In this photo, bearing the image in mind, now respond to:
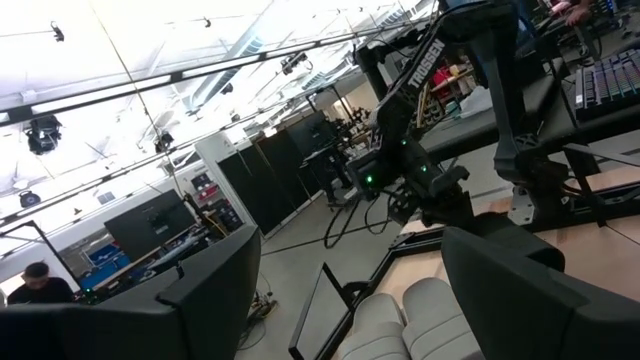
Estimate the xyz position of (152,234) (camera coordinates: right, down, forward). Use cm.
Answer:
(-150.7, 45.5, 284.8)

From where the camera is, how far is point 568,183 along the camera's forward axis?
641 millimetres

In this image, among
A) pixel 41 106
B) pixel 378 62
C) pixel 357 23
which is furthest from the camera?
pixel 357 23

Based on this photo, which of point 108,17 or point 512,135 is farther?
point 108,17

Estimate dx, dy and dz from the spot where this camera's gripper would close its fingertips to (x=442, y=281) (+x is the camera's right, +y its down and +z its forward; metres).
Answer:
(0.171, 0.130, 0.379)

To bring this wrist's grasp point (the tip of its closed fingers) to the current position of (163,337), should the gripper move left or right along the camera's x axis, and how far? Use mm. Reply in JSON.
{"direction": "left", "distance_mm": 37}

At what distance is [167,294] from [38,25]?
365.9 centimetres

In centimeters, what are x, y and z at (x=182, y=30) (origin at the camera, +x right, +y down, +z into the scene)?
(-155.3, -168.7, 355.5)

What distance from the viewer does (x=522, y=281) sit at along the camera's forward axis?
0.069 metres

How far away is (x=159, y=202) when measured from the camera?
2982 mm

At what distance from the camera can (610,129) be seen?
704 millimetres

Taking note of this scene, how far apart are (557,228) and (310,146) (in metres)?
4.424

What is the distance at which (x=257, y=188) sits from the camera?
490.8cm

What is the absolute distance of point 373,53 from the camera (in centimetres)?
107.6

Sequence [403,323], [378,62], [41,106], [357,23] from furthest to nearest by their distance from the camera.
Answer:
[357,23], [41,106], [378,62], [403,323]

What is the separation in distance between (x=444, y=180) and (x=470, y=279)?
39.3cm

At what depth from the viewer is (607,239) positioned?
1.552ft

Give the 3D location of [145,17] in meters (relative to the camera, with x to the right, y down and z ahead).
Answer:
(-1.743, -1.626, 3.150)

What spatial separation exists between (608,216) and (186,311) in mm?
674

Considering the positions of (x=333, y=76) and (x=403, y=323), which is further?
(x=333, y=76)

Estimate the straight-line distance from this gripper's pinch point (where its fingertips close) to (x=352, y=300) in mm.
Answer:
634

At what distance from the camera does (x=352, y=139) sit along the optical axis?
15.548 ft

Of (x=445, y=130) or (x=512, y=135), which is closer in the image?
(x=512, y=135)

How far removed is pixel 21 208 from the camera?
3904 millimetres

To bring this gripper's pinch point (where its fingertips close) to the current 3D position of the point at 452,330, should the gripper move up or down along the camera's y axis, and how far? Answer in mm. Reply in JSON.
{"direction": "down", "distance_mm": 146}

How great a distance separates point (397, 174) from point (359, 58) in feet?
2.227

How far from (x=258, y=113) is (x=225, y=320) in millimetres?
5006
